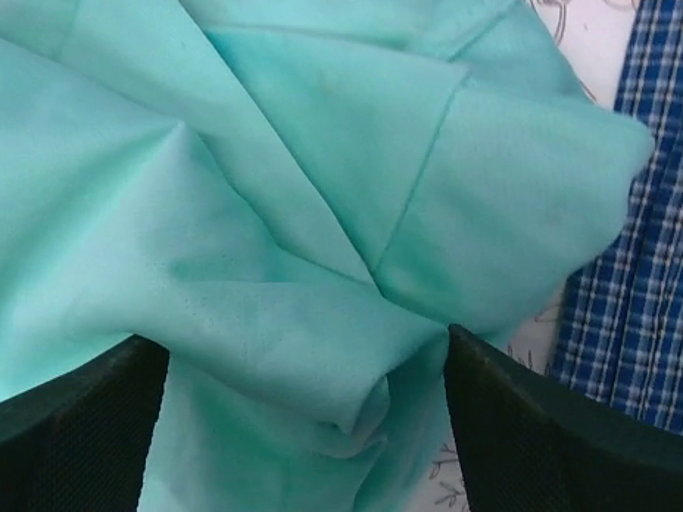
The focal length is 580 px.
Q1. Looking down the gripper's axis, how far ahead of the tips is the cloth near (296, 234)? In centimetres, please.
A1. 2.8cm from the fingertips.

